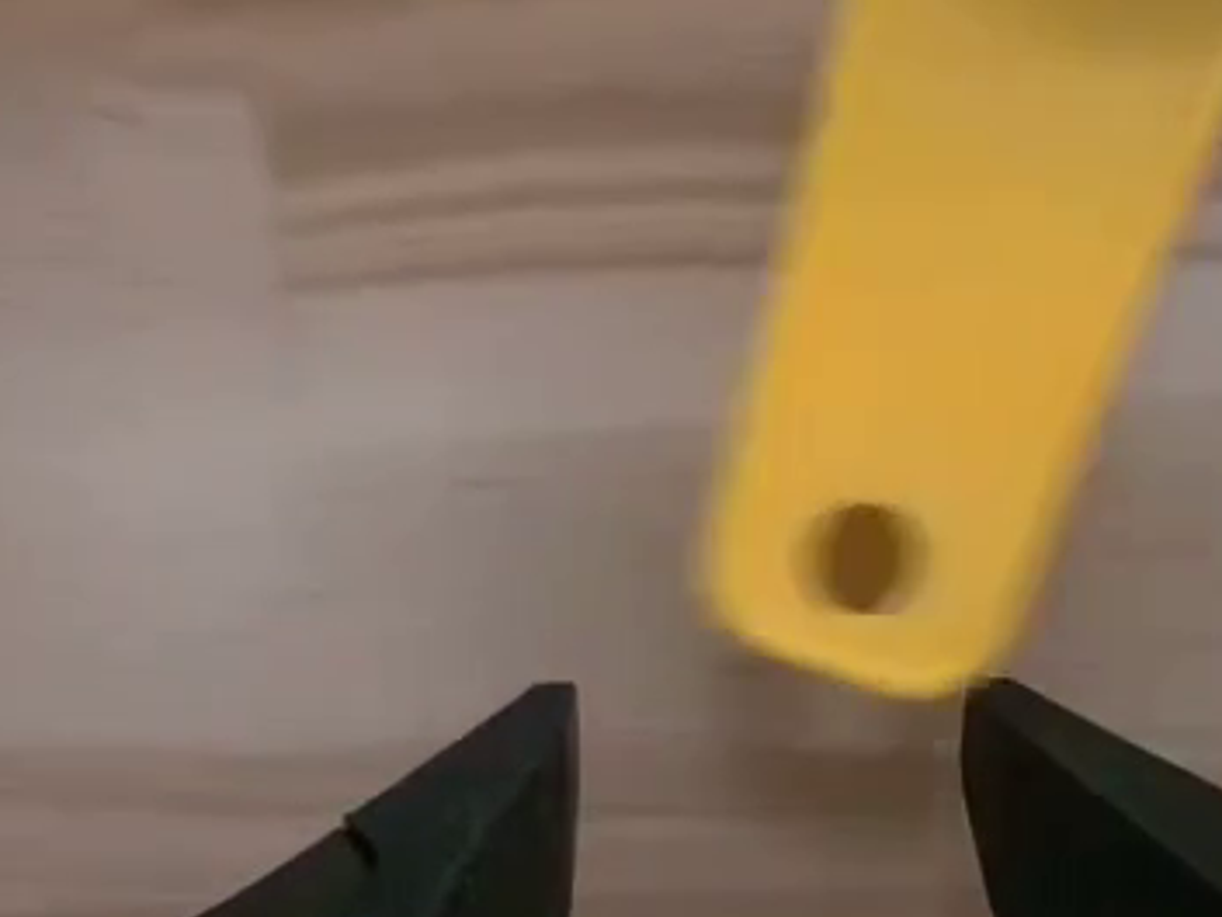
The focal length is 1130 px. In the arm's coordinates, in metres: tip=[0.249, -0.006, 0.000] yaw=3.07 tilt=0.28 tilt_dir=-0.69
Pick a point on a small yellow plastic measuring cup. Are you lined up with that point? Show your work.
Small yellow plastic measuring cup: at (1053, 29)
Going straight down, the gripper lands at: (801, 686)
Offset right in the image ≈ 0.021 m
Offset up in the image ≈ 0.065 m
Image right, in the arm's axes = (cos(yaw), sin(yaw)) = (cos(3.07), sin(3.07)) = (-0.997, 0.072)
Image up, in the arm's axes = (-sin(yaw), cos(yaw)) = (-0.072, -0.997)
Move = offset right * image right + offset up * image up = 0.021 * (-0.997, 0.072) + 0.065 * (-0.072, -0.997) = (-0.026, -0.063) m
Goal = tip + move = (0.249, -0.006) + (-0.026, -0.063) = (0.223, -0.069) m
Length of the move = sqrt((-0.026)^2 + (-0.063)^2) = 0.068 m
Lined up (within 0.02 m)? 0.068 >= 0.02, so no
